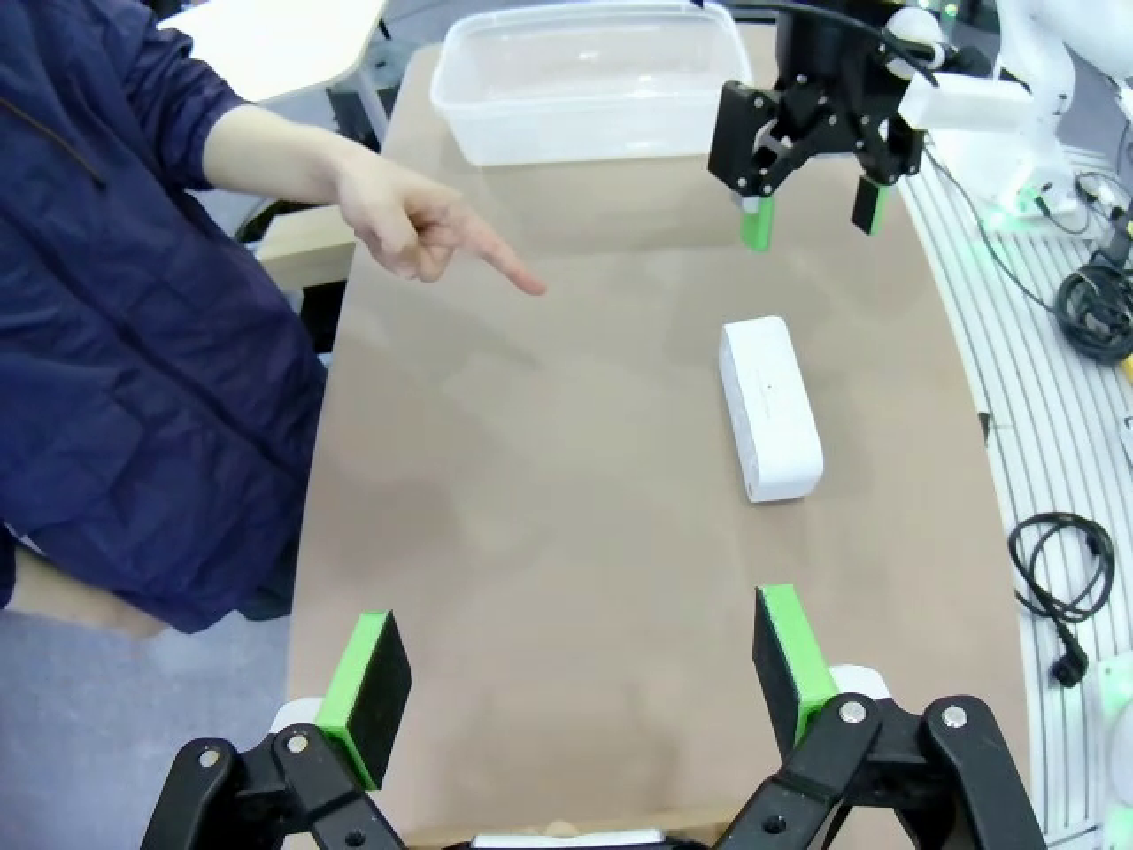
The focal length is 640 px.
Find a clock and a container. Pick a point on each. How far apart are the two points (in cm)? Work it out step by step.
Clock: pixel (770, 408), depth ~ 44.5 cm
Container: pixel (585, 124), depth ~ 59.9 cm
Gap in the image plane ~ 32.0 cm
Depth gap = 59.9 - 44.5 = 15.4 cm
Straight-line distance = sqrt(gap in the image plane**2 + depth gap**2) = sqrt(32.0**2 + 15.4**2) = 35.5 cm
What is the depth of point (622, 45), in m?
0.687
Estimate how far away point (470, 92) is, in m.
0.671
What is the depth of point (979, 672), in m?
0.411
